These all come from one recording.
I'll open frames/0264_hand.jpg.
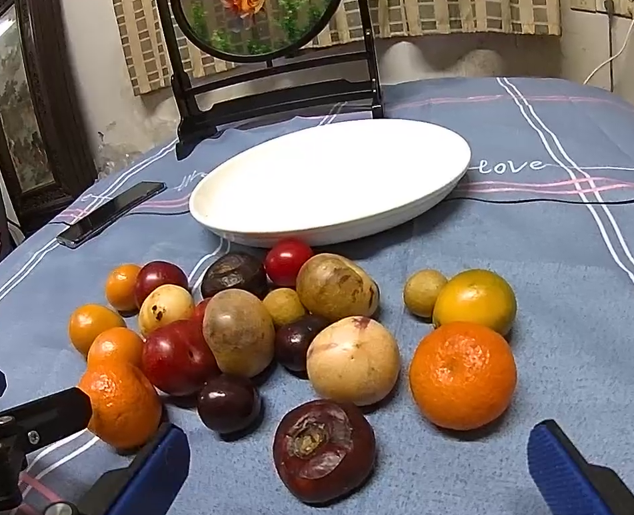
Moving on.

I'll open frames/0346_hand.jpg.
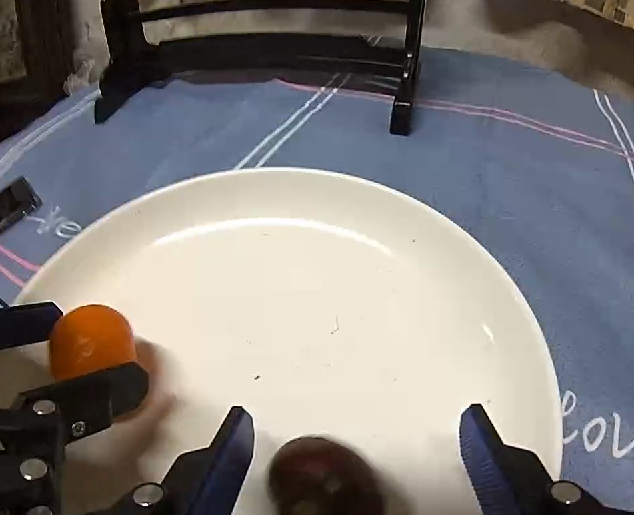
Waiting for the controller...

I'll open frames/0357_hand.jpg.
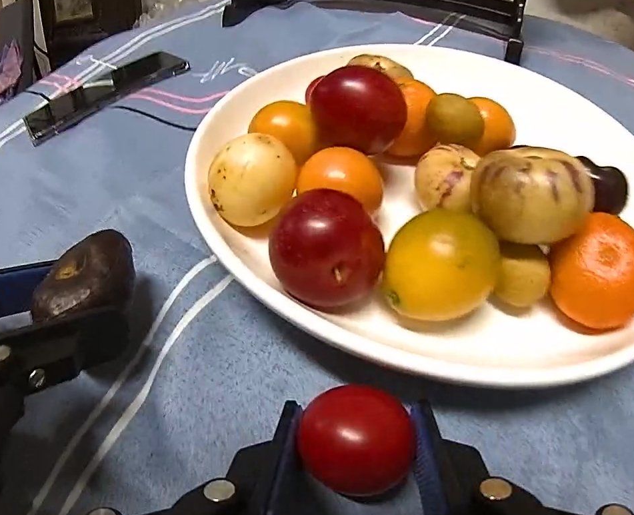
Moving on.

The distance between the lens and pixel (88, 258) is 13cm.
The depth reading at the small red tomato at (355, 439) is 9cm.
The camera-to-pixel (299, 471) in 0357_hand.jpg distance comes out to 11cm.
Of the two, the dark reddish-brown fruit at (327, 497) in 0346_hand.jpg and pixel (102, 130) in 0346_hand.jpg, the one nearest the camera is the dark reddish-brown fruit at (327, 497) in 0346_hand.jpg.
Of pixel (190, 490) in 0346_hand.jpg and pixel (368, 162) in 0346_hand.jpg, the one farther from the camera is pixel (368, 162) in 0346_hand.jpg.
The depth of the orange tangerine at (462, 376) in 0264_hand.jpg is 14cm.
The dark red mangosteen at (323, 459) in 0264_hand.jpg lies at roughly 13cm from the camera.
